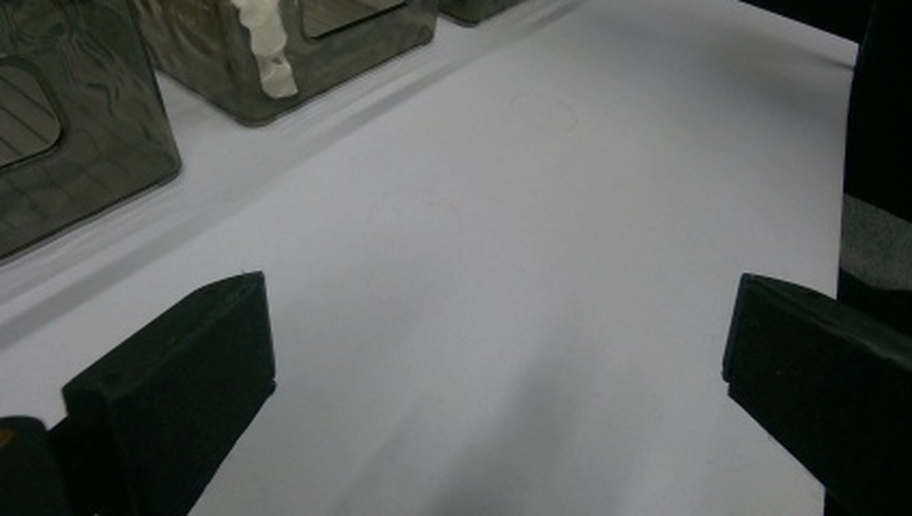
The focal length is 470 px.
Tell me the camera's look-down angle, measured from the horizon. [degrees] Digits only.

50

